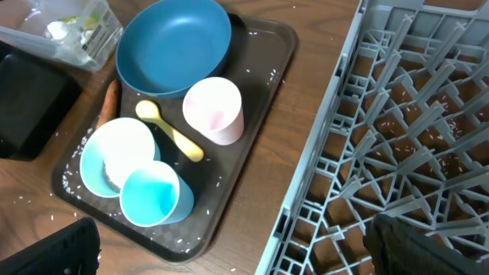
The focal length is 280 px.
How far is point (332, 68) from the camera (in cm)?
42.6
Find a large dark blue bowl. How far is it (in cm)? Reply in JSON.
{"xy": [173, 46], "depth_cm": 50.5}
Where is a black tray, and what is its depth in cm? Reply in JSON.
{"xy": [263, 40], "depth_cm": 46.9}
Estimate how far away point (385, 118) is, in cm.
37.2
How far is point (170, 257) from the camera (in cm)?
37.0
